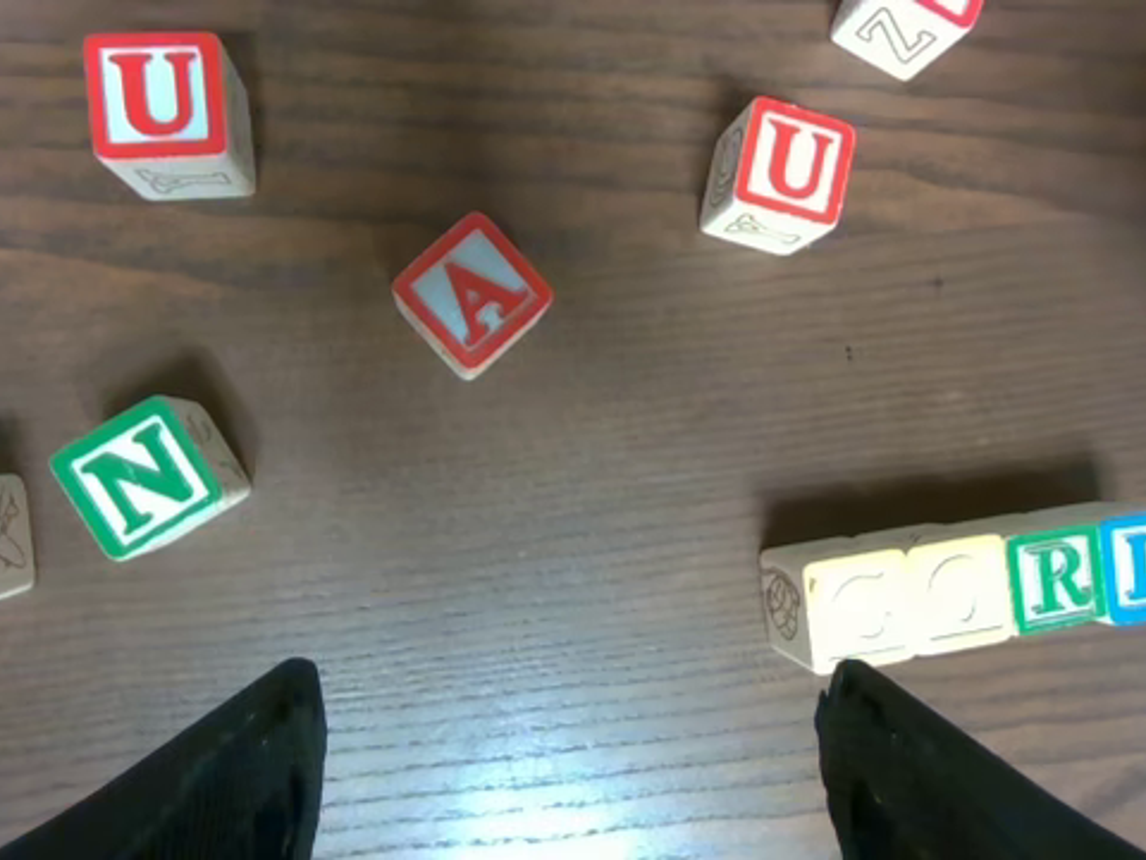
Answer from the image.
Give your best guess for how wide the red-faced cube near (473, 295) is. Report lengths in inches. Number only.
1.2
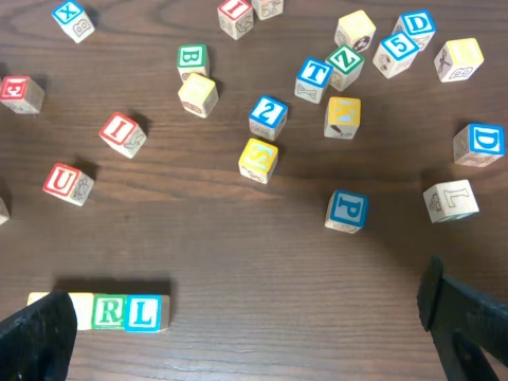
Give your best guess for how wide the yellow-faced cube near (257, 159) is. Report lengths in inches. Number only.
1.3
